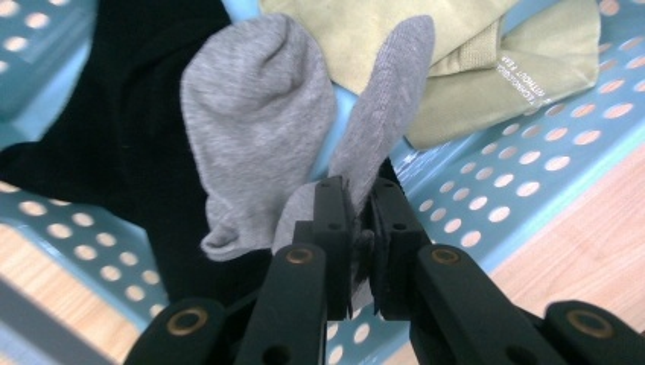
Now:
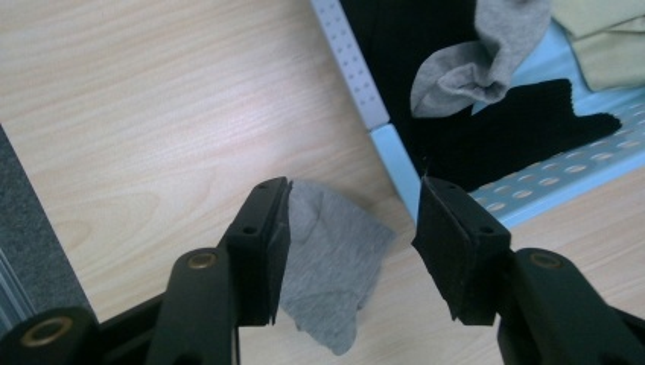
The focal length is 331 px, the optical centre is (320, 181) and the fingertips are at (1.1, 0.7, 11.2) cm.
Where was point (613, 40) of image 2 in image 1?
[428, 89]
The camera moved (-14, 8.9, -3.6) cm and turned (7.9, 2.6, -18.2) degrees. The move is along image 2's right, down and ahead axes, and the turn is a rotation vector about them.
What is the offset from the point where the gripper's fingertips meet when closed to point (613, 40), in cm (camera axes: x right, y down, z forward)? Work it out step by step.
Match in image 1: (428, 89)
Lens distortion: small
Corrected for the turn = (428, 89) rotated by (-7.9, -2.6, 18.2) degrees = (425, 171)
Disparity in x = 425 - 613 = -188 px
Pixels from centre = 425 - 320 = 105 px
Depth = (focal length × move right - pixels from centre × move ahead) / disparity = (331 × (-14) - 105 × (-3.6)) / (-188) = (-4634 - (-378)) / (-188) = -4256 / (-188) = 22.6 cm
Right of the camera ≈ 20.2 cm
Down from the camera ≈ -9.8 cm
Offset = (right, down, depth) - fingertips = (20.2, -9.8, 22.6) - (1.1, 0.7, 11.2) = (19.1, -10.5, 11.4) cm
Would closing now pinch that exact spot? no
